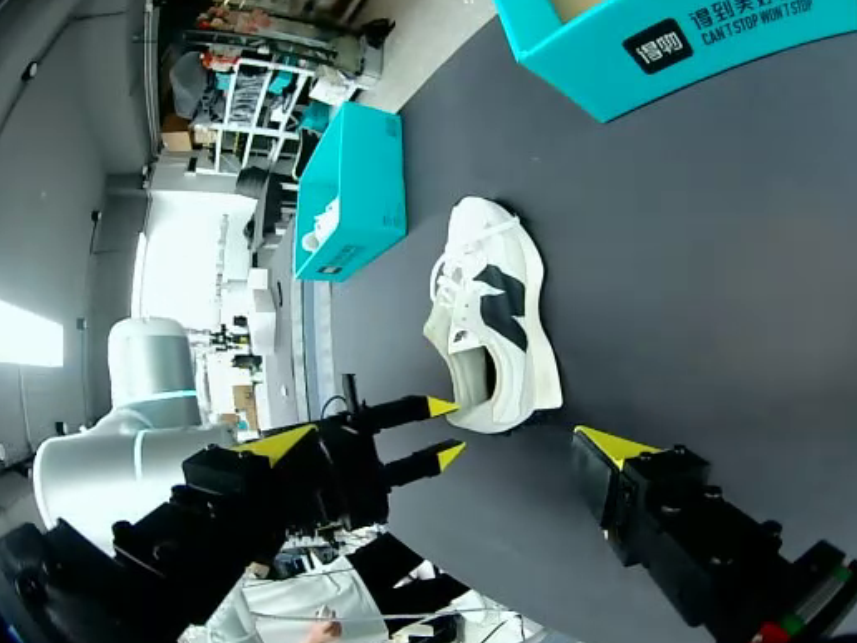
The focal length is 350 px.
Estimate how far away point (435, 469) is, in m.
0.296
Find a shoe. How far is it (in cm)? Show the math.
Location: (485, 278)
Edges: (427, 323), (538, 307)
Size in the image = sqrt((538 - 427)^2 + (323 - 307)^2) = 112 px
True size: about 12.4 cm
Distance = focal length * true size / size in the image = 350 * 12.4 / 112 = 38.8 cm
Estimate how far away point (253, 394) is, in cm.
398.5
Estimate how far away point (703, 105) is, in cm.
22.4
